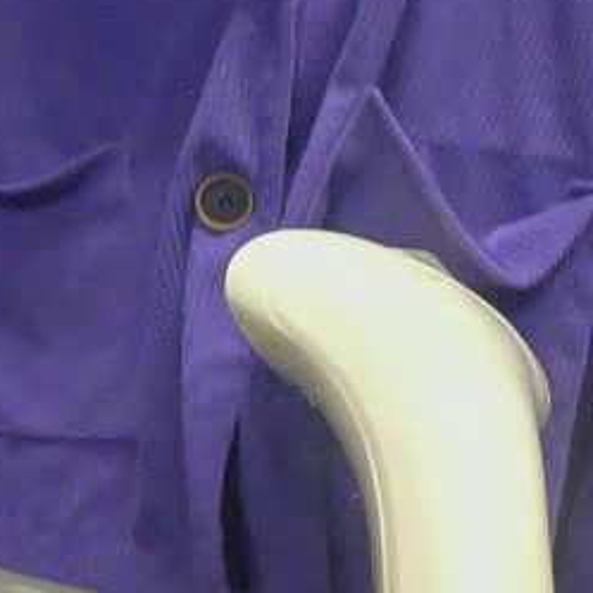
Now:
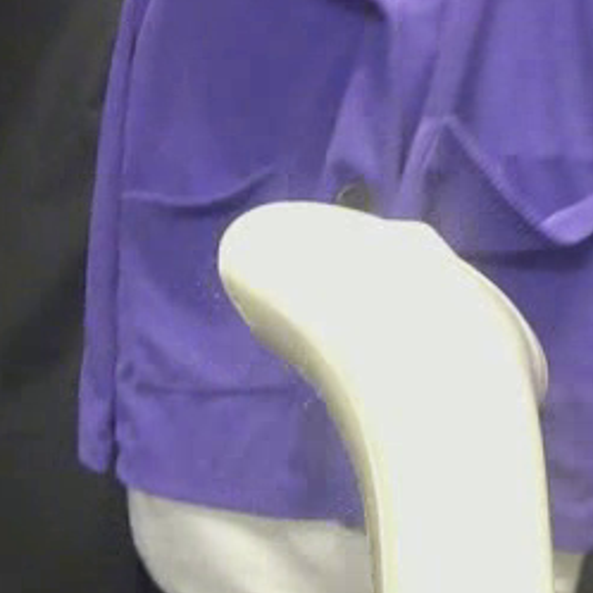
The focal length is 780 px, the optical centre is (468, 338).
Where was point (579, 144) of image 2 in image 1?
[540, 135]
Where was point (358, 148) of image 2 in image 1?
[230, 124]
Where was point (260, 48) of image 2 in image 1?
out of view
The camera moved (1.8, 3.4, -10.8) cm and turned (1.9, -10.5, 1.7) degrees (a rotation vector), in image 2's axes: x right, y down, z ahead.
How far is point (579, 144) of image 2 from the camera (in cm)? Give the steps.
Same point in image 1: (540, 135)
Lens distortion: too large to triangulate
Estimated depth ≈ 37.2 cm
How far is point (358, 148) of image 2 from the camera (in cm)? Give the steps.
Same point in image 1: (230, 124)
Lens distortion: too large to triangulate
Estimated depth ≈ 39.1 cm
